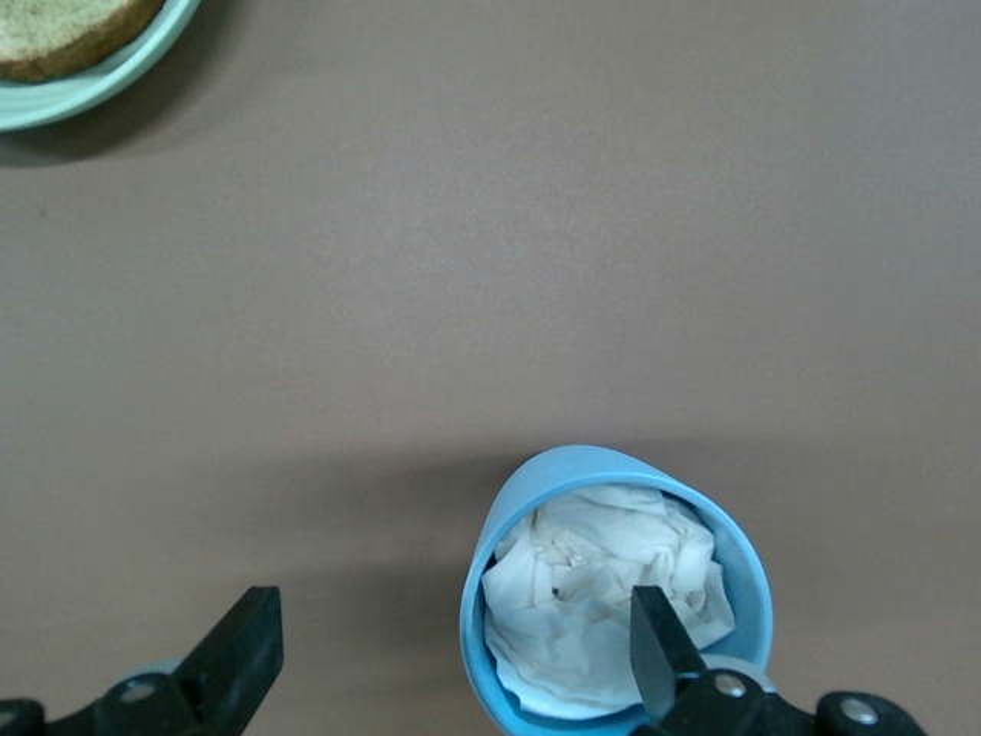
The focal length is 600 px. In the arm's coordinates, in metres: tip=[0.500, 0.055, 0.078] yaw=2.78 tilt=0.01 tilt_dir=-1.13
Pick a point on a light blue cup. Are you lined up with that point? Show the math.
Light blue cup: at (509, 509)
Where the gripper would land: (458, 599)
Error right in the picture ≈ 0.016 m
Error up in the picture ≈ 0.023 m
Picture right, in the arm's axes = (cos(yaw), sin(yaw)) = (cos(2.78), sin(2.78)) = (-0.935, 0.354)
Picture up, in the arm's axes = (-sin(yaw), cos(yaw)) = (-0.354, -0.935)
Move = error right × picture right + error up × picture up = 0.016 × (-0.935, 0.354) + 0.023 × (-0.354, -0.935) = (-0.023, -0.016) m
Goal = tip + move = (0.500, 0.055) + (-0.023, -0.016) = (0.477, 0.039) m
Distance to move = √((-0.023)² + (-0.016)²) = 0.028 m
Lined up (within 0.02 m)? 0.028 ≥ 0.02, so no
